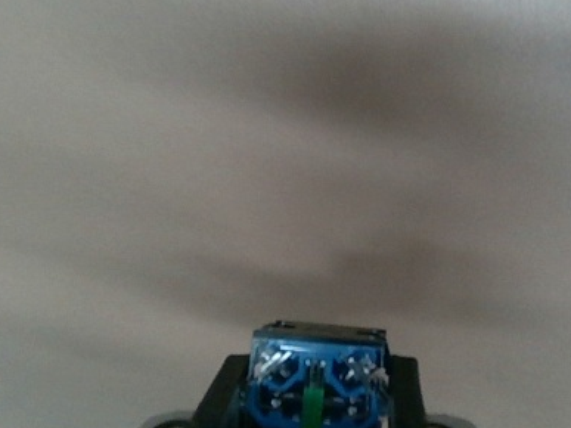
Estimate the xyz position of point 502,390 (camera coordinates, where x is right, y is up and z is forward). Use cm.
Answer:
(8.7, -7.1, 22.4)

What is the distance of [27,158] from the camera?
0.762ft

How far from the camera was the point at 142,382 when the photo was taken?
26.1 centimetres

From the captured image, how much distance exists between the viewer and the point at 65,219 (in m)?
0.24

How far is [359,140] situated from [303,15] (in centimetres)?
4.7

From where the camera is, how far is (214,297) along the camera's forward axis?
0.24m

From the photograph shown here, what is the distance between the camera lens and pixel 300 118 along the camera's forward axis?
0.662 feet

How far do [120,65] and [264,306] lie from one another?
106mm

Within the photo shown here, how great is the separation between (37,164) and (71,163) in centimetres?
1.4

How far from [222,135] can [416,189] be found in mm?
73

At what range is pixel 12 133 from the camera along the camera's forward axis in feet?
0.75

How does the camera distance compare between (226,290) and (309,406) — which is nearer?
(309,406)

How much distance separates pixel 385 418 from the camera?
14.1cm

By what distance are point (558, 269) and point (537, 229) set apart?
0.71 inches

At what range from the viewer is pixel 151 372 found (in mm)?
257

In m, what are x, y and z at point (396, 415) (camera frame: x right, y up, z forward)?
(0.025, -0.045, 0.128)

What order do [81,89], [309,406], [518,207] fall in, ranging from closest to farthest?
[309,406], [518,207], [81,89]

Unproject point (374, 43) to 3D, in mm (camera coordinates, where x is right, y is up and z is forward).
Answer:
(30, 57, 187)

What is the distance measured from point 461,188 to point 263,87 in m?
0.08

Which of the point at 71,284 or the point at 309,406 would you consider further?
the point at 71,284

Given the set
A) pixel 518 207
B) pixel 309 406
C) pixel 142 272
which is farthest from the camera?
pixel 142 272

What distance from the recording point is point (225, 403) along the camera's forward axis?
0.14 m

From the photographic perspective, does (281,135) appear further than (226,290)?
No
